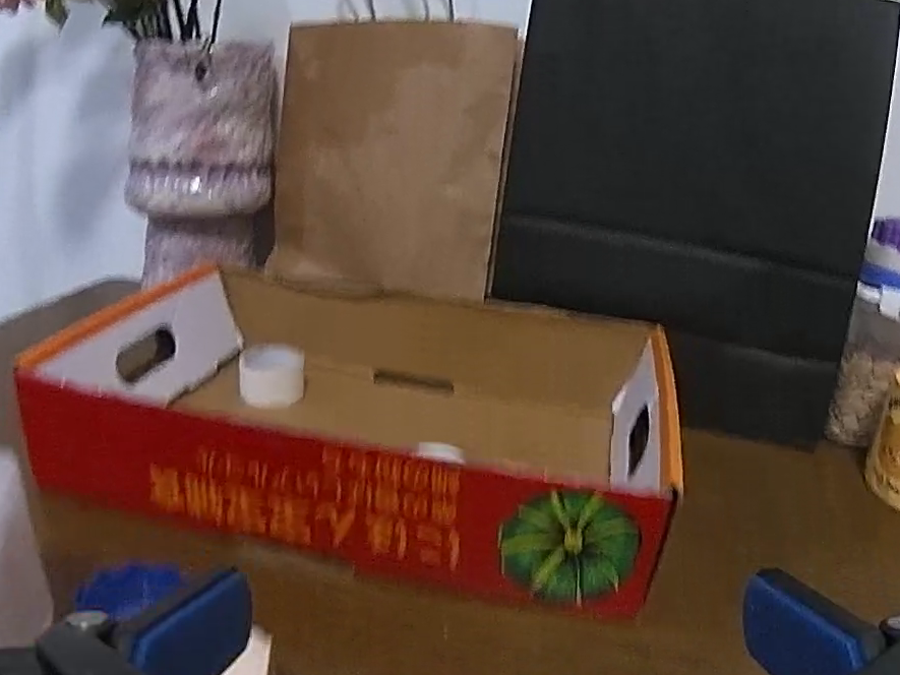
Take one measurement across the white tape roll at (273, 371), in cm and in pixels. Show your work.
True span ~ 4.5 cm
Edges: (238, 377), (305, 377)
Apparent span = 305 - 238 = 67 px
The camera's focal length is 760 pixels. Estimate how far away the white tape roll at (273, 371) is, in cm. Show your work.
Distance from the camera = focal length * true span / apparent span = 760 * 4.5 / 67 = 51.0 cm
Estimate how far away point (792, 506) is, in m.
0.439
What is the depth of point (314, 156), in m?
0.595
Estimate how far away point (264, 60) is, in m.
0.562
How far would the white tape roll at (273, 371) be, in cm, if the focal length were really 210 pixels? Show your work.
Distance from the camera = focal length * true span / apparent span = 210 * 4.5 / 67 = 14.1 cm
